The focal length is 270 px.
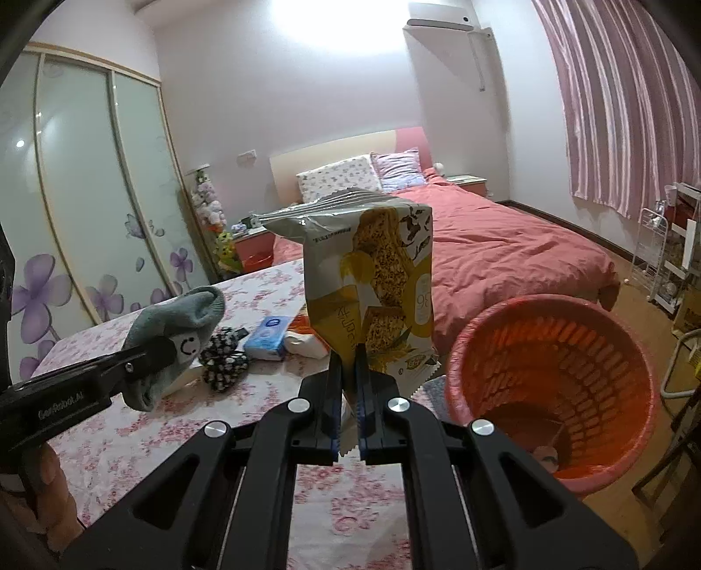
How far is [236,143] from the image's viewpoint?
2.010 metres

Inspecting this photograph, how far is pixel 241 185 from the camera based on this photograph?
2185mm

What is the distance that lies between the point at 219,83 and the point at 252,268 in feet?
5.766

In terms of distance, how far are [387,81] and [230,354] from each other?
8.620 feet

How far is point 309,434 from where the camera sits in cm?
6.7

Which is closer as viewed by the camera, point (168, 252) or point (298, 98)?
point (168, 252)

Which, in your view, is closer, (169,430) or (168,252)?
(169,430)

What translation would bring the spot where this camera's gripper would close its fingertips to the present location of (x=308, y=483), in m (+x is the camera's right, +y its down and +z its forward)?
(-0.034, 0.119, 0.040)

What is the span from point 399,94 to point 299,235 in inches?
104.99

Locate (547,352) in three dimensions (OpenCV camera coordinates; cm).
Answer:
(29.6, 10.1, 31.8)

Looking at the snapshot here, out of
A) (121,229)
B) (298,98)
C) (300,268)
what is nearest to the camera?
(300,268)

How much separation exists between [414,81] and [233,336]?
107.42 inches

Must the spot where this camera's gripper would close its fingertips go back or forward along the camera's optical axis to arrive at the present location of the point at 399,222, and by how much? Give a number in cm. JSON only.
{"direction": "back", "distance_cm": 2.8}

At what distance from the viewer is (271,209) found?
7.658 ft

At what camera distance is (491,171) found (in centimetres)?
250.0

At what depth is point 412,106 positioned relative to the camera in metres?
2.108

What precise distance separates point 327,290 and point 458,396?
0.192m

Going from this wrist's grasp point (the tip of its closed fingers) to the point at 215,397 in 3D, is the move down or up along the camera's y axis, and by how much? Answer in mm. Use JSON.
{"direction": "down", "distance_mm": 93}

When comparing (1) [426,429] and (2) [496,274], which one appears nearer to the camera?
(1) [426,429]

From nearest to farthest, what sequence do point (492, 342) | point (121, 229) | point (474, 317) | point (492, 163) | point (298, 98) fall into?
1. point (492, 342)
2. point (474, 317)
3. point (121, 229)
4. point (298, 98)
5. point (492, 163)

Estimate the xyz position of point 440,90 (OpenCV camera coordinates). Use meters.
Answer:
(0.894, -1.926, 2.053)

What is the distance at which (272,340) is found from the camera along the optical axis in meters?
0.310

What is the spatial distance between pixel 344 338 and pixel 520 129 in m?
3.148

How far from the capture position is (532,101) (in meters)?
1.726

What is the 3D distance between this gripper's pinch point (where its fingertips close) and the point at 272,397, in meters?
0.170

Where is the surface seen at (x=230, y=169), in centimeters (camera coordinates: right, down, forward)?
(-106.9, -104.0, 210.0)

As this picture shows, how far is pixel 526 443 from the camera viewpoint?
0.324 metres
